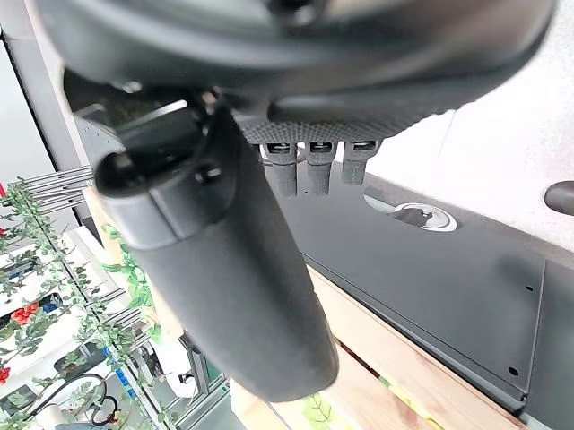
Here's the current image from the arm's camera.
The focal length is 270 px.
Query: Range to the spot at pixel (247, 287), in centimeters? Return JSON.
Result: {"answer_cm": 5.8}
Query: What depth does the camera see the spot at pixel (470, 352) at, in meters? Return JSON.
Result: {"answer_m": 0.356}
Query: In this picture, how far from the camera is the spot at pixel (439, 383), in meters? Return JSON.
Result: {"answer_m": 0.334}
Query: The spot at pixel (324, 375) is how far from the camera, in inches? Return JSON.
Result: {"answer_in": 3.1}
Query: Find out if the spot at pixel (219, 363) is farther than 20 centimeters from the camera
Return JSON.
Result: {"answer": false}
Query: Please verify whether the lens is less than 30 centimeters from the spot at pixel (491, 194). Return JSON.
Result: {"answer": false}
